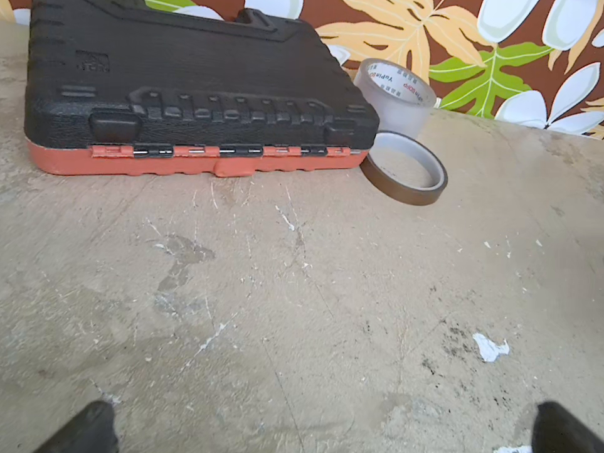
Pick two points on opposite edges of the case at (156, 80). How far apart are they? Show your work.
Actual span ≈ 25.2 cm
Opposite edges: (27, 72), (361, 94)
Span in the image = sqrt((361 - 27)^2 + (94 - 72)^2) = 335 px
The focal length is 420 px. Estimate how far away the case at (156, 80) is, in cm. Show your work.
Distance from the camera = focal length * actual span / span in the image = 420 * 25.2 / 335 = 31.6 cm
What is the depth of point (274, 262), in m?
0.296
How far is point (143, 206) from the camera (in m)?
0.291
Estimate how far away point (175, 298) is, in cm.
25.1
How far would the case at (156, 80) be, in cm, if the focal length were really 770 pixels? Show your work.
Distance from the camera = focal length * actual span / span in the image = 770 * 25.2 / 335 = 57.9 cm
